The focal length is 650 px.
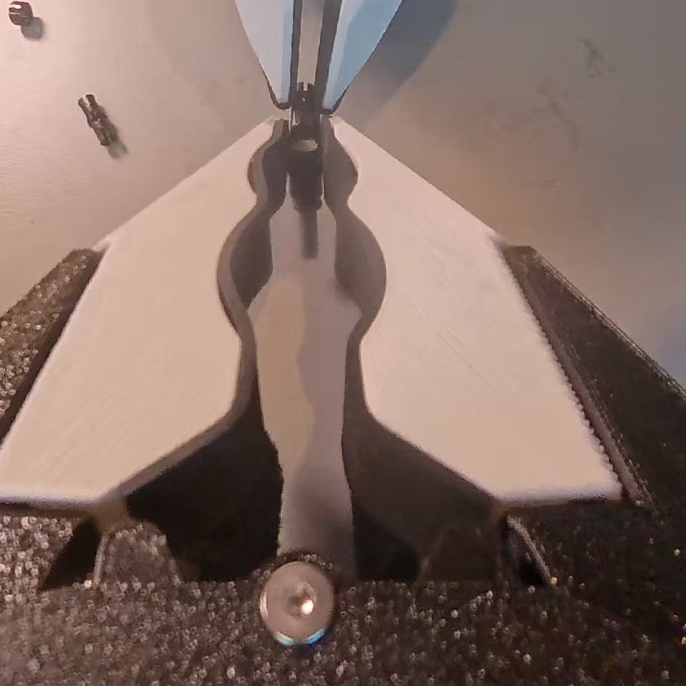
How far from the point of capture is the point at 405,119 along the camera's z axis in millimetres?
174

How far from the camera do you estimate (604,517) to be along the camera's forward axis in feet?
0.229

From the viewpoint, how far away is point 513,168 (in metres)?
0.172

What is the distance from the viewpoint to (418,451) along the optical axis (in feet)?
0.240

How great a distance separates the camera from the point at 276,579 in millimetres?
60
